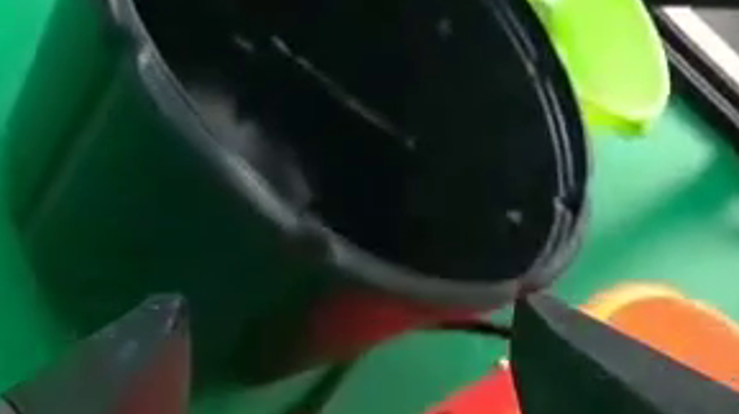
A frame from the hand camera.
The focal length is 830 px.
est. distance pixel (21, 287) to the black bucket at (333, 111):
143 mm.
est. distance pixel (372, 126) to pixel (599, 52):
165 mm.
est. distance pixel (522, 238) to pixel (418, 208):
62 mm.
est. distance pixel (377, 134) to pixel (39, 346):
155 mm.
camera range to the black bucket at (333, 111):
347 mm.
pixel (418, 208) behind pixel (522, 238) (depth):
54 mm.
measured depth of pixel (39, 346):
274 mm.
